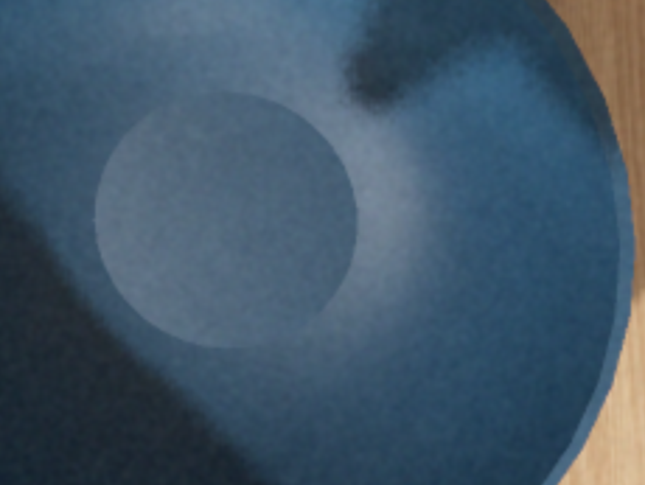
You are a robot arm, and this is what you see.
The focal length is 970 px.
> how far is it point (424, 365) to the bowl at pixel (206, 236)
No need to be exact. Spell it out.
Seven centimetres.
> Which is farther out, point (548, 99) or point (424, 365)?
Point (424, 365).
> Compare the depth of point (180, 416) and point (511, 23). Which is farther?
Point (180, 416).
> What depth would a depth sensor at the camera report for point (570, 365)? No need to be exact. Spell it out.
Twenty-one centimetres.
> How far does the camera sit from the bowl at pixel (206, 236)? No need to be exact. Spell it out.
Twenty-five centimetres.
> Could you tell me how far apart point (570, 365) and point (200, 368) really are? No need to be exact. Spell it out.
Ten centimetres.
